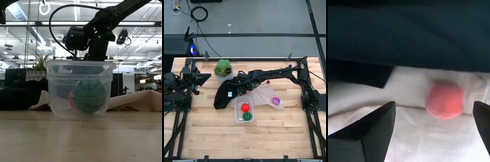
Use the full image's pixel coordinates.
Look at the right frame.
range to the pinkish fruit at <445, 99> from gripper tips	0.8 cm.
